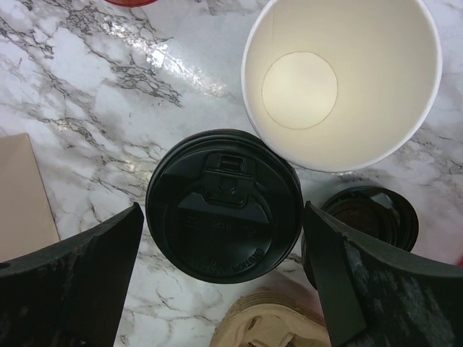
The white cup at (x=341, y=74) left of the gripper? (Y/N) N.
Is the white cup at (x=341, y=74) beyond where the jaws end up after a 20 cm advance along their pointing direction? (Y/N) N.
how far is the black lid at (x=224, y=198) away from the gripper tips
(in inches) About 0.3 in from the black lid at (x=224, y=198).
